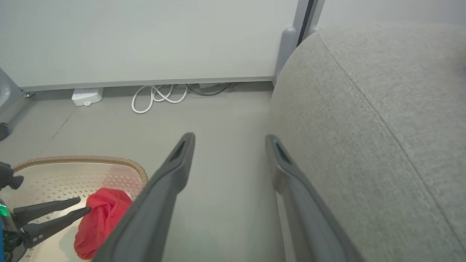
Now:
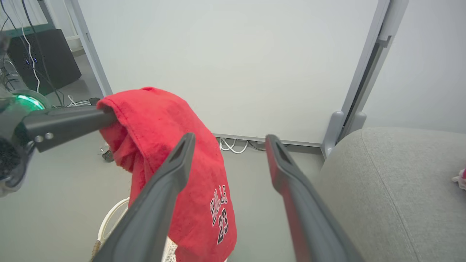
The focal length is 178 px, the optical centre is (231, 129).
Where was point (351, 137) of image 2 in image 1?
[304, 42]
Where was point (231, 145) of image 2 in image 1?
[166, 94]
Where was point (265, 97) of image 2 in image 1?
[192, 14]
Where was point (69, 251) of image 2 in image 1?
out of view
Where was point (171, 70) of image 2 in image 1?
out of view
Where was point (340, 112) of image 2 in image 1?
[291, 28]
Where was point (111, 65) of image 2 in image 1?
out of view
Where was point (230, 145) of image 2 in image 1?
[165, 95]
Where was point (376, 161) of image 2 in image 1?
[343, 60]
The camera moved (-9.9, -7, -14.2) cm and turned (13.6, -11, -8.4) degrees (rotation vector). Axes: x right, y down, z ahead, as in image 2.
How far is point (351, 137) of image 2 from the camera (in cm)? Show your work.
Same point in image 1: (304, 42)
Lens distortion: small
Corrected for the turn = (304, 42) rotated by (-13.6, 11, 8.4) degrees = (350, 97)
Disparity in y = 97 - 137 = -40 px
Pixels from centre = 97 - 129 = -32 px
Depth = (focal length * move down - pixels from centre * move ahead) / disparity = (178 * (-7) - (-32) * (-14.2)) / (-40) = (-1246 - 454.4) / (-40) = -1700.4 / (-40) = 42.5 cm
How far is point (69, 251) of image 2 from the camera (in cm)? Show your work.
Same point in image 1: out of view, so can't triangulate
Estimated depth ≈ 49.7 cm
